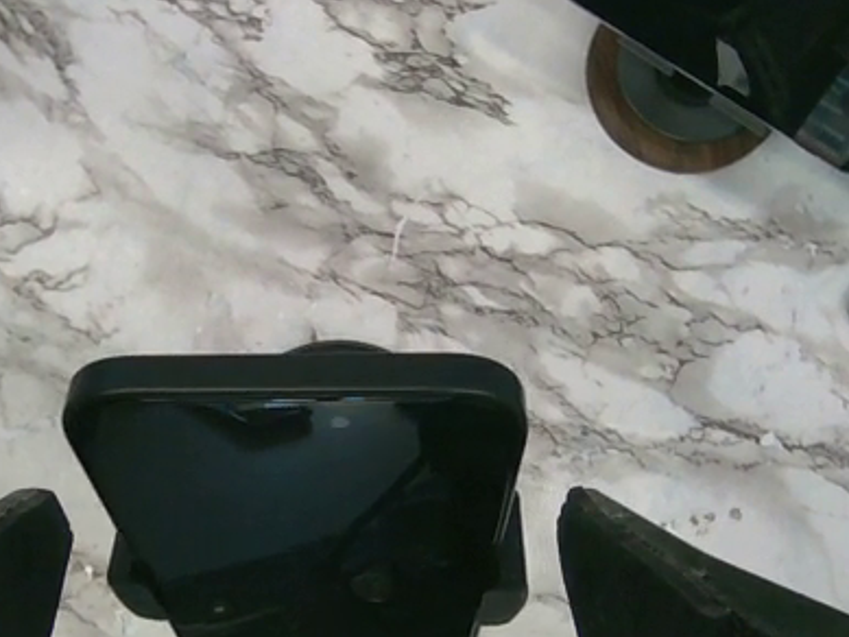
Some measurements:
the depth move for the round-based phone stand seen at column 662, row 118 to reach the black phone seen at column 313, row 507, relative to the camera, is closer
With the black phone seen at column 313, row 507 as the reference, the round-based phone stand seen at column 662, row 118 lies to the right in the picture.
In this shot, the vertical image direction of the round-based phone stand seen at column 662, row 118 with respect to the black phone seen at column 313, row 507 is up.
